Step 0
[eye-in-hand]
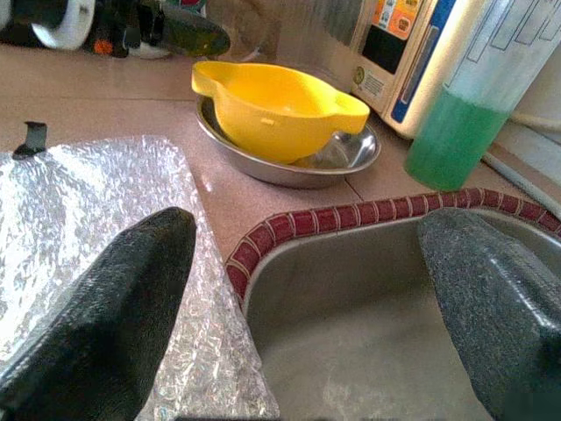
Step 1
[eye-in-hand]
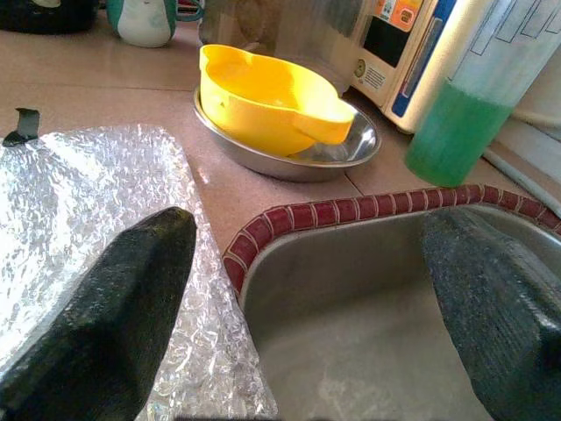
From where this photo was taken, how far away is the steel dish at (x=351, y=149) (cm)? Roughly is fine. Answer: 31
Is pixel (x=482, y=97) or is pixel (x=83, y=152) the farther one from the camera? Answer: pixel (x=482, y=97)
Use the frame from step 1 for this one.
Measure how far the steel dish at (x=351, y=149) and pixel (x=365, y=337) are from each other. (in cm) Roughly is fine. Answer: 18
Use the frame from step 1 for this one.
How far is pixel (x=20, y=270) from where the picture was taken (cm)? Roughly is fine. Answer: 15
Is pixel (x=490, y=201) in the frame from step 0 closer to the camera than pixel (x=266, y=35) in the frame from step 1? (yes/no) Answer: Yes.
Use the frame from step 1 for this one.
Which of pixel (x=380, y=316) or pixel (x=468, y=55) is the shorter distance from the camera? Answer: pixel (x=468, y=55)
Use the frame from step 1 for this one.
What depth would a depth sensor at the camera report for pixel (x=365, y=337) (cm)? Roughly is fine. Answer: 35
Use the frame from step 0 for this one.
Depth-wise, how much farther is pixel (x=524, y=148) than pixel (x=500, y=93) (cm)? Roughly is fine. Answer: 15
